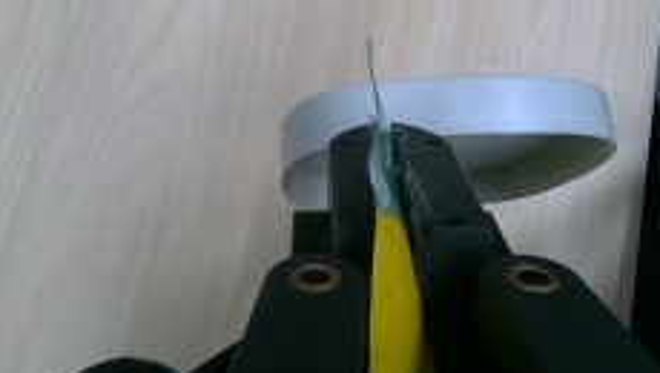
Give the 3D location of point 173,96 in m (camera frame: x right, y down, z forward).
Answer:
(-0.075, -0.044, 0.297)

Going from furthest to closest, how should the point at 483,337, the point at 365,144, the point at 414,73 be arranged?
the point at 414,73 > the point at 365,144 > the point at 483,337

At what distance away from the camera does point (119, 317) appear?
28.1 centimetres

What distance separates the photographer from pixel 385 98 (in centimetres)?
9.8

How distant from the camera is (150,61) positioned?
0.979 ft

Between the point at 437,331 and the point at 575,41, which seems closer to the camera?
the point at 437,331

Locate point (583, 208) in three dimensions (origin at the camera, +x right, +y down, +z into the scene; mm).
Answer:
(123, 10, 302)

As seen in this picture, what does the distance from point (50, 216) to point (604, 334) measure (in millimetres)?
271

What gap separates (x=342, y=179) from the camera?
0.308ft

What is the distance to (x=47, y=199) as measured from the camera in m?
0.286

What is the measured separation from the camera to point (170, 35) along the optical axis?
0.301m

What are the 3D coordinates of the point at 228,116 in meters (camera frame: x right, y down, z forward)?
(-0.049, -0.034, 0.297)

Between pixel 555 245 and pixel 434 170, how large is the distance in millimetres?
229

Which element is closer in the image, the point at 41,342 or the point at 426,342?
the point at 426,342

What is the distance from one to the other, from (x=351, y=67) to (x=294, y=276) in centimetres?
24.1

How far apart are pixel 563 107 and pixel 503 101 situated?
0.49 inches

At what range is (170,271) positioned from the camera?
0.285m

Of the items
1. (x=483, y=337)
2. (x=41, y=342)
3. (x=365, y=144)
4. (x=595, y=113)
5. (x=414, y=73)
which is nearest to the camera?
(x=483, y=337)

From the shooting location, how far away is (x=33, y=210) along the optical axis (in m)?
0.285

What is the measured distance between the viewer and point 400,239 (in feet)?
0.289

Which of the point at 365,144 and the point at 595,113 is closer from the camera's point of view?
the point at 365,144

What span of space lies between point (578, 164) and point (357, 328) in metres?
0.106

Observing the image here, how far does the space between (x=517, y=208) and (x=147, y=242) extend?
0.570ft
